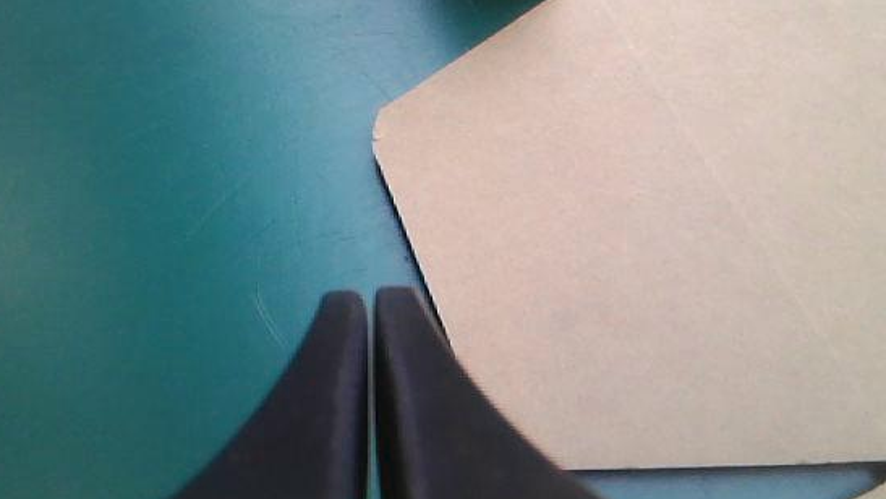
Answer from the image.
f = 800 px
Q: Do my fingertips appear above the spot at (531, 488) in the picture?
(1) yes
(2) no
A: 1
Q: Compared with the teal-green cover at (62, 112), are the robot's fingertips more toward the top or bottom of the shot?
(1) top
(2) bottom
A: 2
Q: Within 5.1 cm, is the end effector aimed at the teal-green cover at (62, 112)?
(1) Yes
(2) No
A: 2
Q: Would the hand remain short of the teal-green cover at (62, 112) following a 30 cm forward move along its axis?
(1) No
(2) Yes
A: 1
